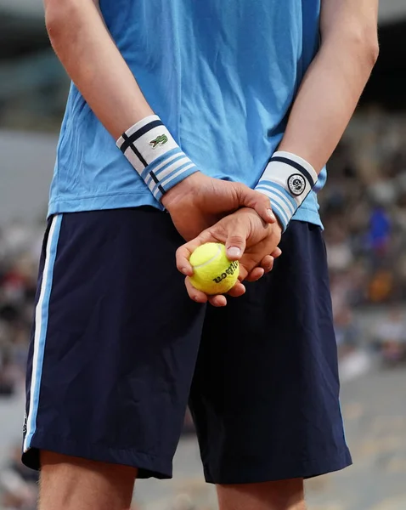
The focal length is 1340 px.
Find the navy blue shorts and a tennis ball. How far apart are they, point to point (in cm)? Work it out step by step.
Navy blue shorts: pixel (181, 355), depth ≈ 175.2 cm
Tennis ball: pixel (213, 269), depth ≈ 166.7 cm
Difference across the image ≈ 12.2 cm
Depth difference = 175.2 - 166.7 = 8.5 cm
Distance = sqrt(difference across the image^2 + depth difference^2) = sqrt(12.2^2 + 8.5^2) = 14.9 cm
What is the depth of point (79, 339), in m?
1.737
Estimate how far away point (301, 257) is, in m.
1.852
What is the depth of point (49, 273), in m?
1.789
